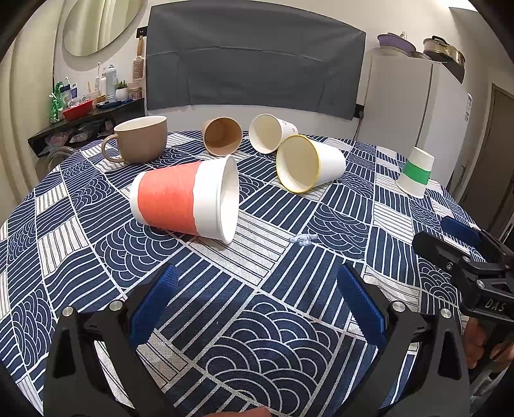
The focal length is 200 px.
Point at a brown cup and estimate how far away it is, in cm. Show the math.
Pixel: (222, 135)
Edge pixels: (203, 142), (242, 130)
Apparent size = sqrt((242 - 203)^2 + (142 - 130)^2) = 41 px
True size: about 7.0 cm
Depth = focal length * true size / apparent size = 200 * 7.0 / 41 = 34.1 cm
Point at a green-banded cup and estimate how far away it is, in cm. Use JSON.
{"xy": [415, 176], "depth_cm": 29.1}
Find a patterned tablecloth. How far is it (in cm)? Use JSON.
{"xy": [257, 321], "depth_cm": 12.0}
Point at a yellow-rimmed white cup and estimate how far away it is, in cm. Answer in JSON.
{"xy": [308, 162], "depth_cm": 23.8}
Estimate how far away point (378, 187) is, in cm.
31.1
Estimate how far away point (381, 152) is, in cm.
51.9
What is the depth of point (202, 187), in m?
0.136
